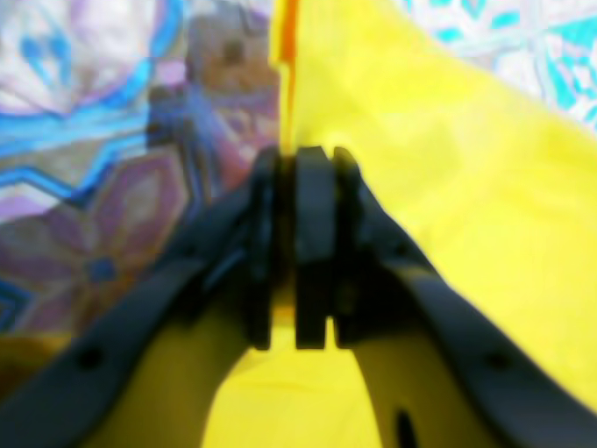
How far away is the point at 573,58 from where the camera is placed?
9.78 inches

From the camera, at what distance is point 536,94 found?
0.237 metres

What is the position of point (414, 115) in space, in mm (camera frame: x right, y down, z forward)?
(46, -43, 186)

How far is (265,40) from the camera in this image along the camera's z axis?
0.165m

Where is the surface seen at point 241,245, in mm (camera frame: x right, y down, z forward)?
(-11, 4, 92)

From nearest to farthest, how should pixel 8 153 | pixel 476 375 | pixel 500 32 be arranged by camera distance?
1. pixel 476 375
2. pixel 8 153
3. pixel 500 32

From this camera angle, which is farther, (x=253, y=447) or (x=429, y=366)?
(x=253, y=447)

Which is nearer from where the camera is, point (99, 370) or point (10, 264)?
point (99, 370)

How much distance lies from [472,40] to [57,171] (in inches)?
7.11

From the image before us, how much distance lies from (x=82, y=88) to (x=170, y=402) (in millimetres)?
106

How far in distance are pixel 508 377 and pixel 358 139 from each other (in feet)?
0.411

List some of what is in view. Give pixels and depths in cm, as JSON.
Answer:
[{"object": "shirt", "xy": [522, 240], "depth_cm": 23.0}]

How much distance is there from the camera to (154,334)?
0.069 metres

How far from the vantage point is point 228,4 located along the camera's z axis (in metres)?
0.159

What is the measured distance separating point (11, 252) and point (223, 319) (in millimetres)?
85

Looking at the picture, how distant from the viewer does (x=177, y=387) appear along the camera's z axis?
0.077 m

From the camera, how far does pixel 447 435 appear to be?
0.066 meters

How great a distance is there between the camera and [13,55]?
133 millimetres
